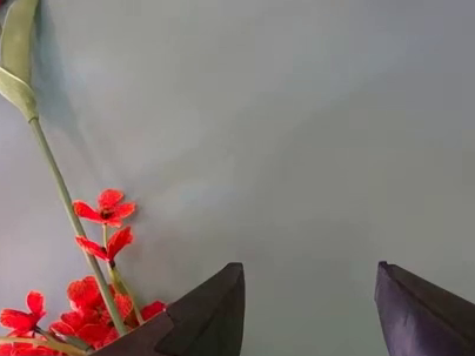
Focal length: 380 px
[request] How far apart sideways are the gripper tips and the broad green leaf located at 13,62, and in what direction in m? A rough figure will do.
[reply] Left by 0.18 metres
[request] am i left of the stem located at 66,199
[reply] No
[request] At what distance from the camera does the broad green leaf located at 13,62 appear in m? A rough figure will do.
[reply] 0.25 metres
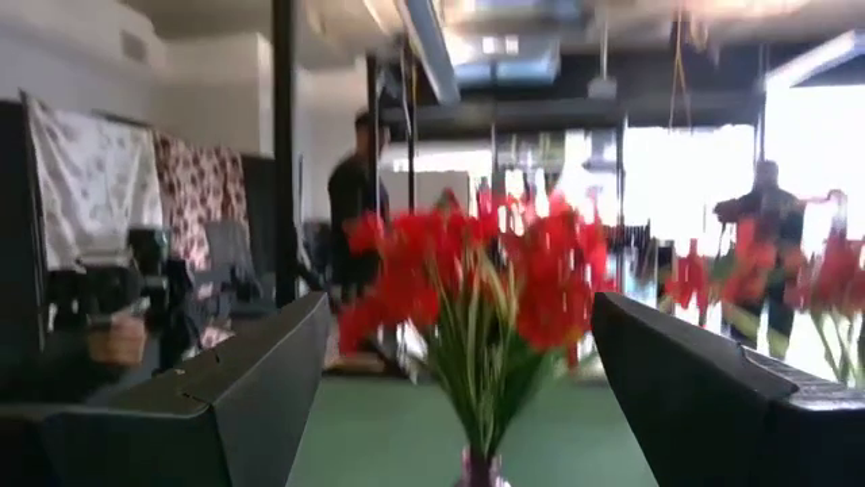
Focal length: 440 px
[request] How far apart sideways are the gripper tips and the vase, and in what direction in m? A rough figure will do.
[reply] Right by 0.03 metres
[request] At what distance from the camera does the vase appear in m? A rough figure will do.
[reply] 0.33 metres
